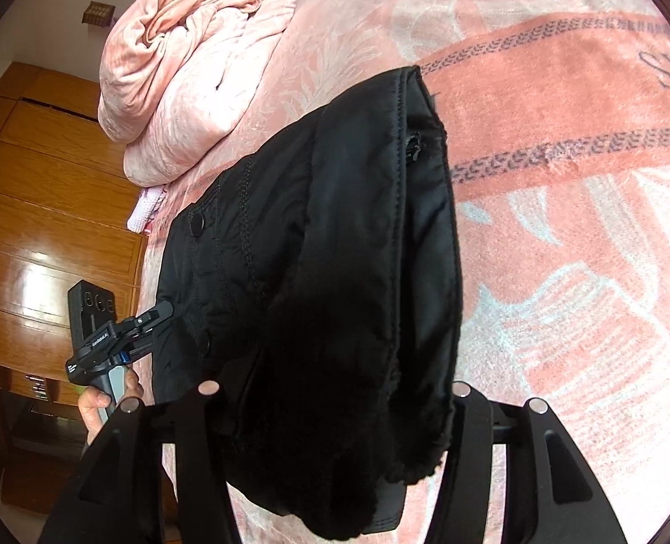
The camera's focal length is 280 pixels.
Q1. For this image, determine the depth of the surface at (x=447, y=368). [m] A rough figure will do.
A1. Estimated at 0.08 m.

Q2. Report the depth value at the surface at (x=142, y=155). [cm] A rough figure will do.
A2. Depth: 57 cm.

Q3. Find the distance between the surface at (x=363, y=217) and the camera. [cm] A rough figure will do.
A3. It's roughly 9 cm from the lens.

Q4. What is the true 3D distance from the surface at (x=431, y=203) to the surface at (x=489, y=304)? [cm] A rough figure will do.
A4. The distance is about 6 cm.

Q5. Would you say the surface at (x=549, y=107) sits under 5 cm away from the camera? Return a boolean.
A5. False

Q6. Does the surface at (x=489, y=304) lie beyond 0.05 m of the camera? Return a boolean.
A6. True

